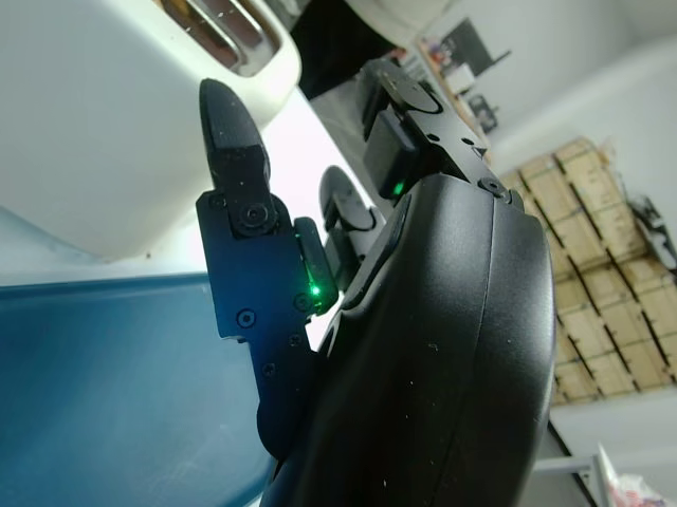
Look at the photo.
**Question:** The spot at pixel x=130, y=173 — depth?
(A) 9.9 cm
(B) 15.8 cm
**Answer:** (B) 15.8 cm

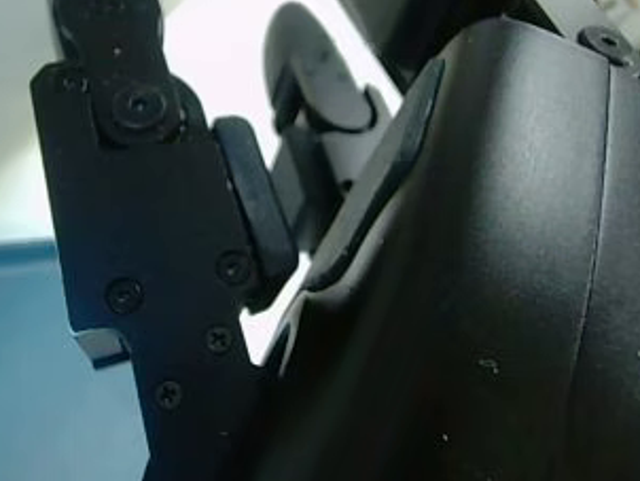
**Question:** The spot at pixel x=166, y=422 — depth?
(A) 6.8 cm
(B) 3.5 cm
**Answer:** (A) 6.8 cm

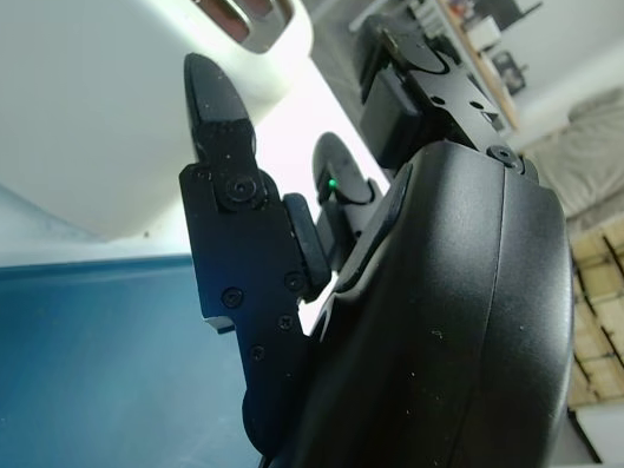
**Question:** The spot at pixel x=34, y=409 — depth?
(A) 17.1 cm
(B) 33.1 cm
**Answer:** (A) 17.1 cm

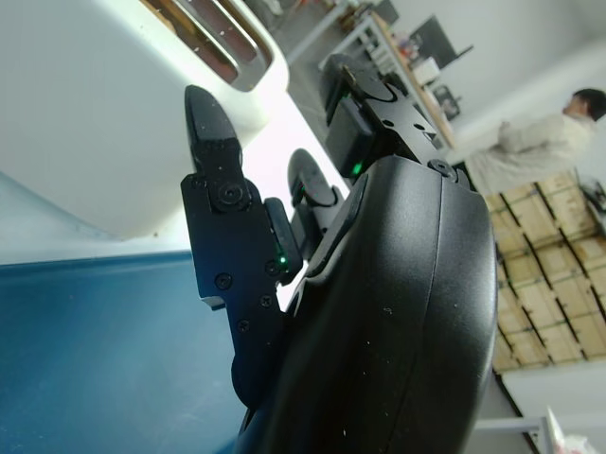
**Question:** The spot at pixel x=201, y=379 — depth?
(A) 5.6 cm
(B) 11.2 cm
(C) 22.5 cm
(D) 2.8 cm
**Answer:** (C) 22.5 cm

